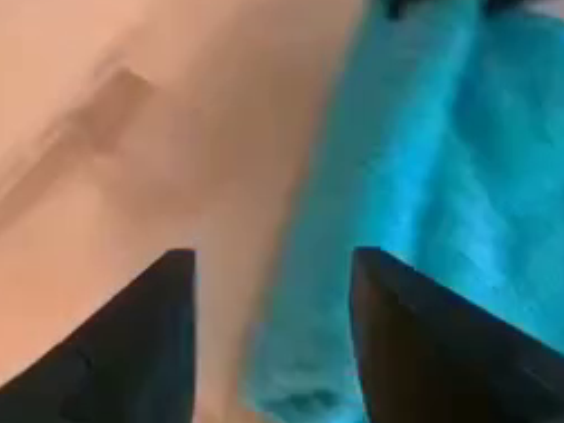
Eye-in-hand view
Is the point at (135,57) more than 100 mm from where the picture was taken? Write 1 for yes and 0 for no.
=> 1
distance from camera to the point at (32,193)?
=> around 17.3 cm
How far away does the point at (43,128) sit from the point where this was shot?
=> around 18.0 cm
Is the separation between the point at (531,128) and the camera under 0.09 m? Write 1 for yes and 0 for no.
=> 0
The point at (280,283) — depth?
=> around 17.9 cm
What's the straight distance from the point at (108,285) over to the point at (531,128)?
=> around 12.5 cm
